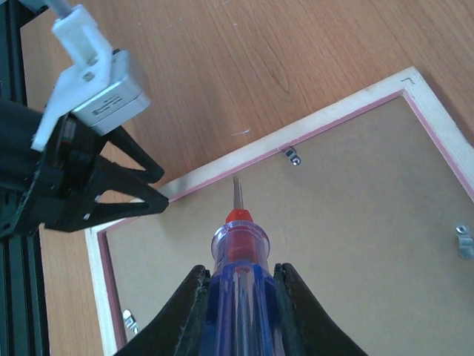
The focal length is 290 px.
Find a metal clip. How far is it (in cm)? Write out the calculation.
Pixel: (463, 233)
Endpoints: (462, 224), (468, 259)
Apparent size = sqrt((468 - 462)**2 + (259 - 224)**2) = 36 px
Actual size ~ 2.4 cm
Distance from the camera = focal length * actual size / apparent size = 290 * 2.4 / 36 = 19.3 cm
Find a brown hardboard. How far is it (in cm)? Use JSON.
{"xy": [364, 216], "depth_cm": 22.8}
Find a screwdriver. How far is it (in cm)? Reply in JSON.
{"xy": [242, 317], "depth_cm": 6.7}
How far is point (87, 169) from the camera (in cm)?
19.2
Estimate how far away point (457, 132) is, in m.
0.217
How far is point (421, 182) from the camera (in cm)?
22.1
